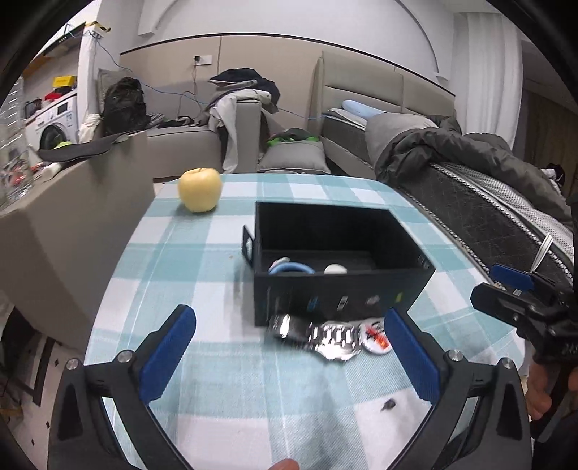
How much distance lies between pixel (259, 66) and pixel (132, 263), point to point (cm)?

196.1 cm.

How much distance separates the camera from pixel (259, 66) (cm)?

143.0 cm.

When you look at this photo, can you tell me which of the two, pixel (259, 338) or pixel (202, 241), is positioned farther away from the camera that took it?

Pixel (202, 241).

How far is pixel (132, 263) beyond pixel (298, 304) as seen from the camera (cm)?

5.6 cm.

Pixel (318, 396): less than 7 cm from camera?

Nope.

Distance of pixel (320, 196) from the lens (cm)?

44.8 cm.

